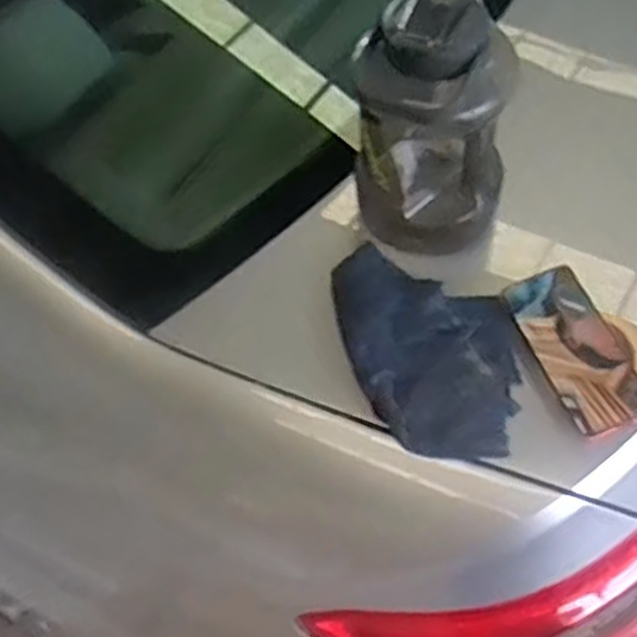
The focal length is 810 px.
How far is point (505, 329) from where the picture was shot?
0.727 m

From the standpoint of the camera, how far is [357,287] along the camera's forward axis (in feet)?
2.459

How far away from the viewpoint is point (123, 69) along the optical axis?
1081 mm

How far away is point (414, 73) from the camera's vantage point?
2.100 ft

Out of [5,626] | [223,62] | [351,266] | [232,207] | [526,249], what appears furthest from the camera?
[526,249]

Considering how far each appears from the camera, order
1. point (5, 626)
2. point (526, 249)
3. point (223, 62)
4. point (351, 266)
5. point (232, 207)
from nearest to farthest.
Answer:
point (351, 266), point (232, 207), point (5, 626), point (223, 62), point (526, 249)

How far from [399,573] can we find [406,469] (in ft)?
0.363

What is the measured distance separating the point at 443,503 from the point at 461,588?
0.321ft

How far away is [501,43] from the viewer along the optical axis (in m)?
0.652

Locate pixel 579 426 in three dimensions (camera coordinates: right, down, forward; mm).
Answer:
(221, 92, 684)

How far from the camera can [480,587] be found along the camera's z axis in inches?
31.16

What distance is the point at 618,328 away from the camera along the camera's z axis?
0.725 meters

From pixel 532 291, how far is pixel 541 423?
0.406 feet

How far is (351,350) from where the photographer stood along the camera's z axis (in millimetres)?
737

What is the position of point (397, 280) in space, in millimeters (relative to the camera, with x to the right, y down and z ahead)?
(73, -35, 754)

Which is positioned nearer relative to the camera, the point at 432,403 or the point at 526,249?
the point at 432,403

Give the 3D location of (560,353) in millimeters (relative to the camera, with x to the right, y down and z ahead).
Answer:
(213, 30, 709)

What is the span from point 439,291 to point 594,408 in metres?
0.172

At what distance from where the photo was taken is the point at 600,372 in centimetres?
69.4

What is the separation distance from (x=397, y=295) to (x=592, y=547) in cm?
30.8

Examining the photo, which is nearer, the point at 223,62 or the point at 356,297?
the point at 356,297

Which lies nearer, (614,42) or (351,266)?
(351,266)

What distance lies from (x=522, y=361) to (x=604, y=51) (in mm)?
1245
